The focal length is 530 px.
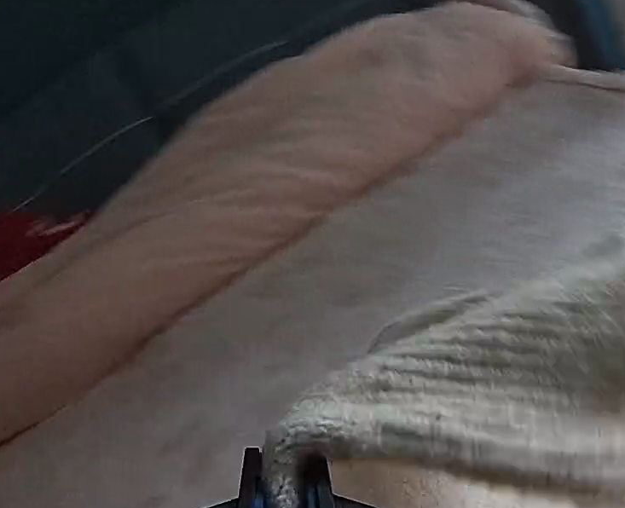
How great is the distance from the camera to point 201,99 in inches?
62.22

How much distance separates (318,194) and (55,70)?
1.172 meters

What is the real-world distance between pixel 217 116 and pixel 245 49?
0.508m

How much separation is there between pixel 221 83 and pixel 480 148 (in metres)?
1.010

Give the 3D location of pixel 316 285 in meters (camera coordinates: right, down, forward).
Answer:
(0.005, 0.040, 0.669)

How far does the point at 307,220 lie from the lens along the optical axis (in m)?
0.895

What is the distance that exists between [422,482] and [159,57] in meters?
1.654

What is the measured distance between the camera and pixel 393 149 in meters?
0.945

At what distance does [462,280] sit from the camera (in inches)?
19.86

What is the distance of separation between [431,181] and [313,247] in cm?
20.7

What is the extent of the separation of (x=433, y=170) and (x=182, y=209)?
422 millimetres

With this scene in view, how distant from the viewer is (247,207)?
87.9 cm

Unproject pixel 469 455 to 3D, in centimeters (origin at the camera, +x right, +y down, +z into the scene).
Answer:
(4.1, 5.0, 12.4)

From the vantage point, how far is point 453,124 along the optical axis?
38.67 inches

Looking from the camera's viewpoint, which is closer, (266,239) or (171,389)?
(171,389)

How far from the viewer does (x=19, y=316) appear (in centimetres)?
82.0

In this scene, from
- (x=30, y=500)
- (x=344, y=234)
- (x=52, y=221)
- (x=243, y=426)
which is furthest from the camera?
(x=52, y=221)

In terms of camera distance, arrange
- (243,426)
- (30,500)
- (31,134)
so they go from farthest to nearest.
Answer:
(31,134), (30,500), (243,426)

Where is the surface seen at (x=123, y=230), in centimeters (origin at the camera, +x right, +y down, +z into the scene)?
(-33.3, -4.8, 89.9)

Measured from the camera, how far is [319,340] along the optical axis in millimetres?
543

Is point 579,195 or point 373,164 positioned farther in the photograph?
point 373,164

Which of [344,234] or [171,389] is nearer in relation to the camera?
[171,389]

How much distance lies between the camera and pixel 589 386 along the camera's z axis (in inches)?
5.16
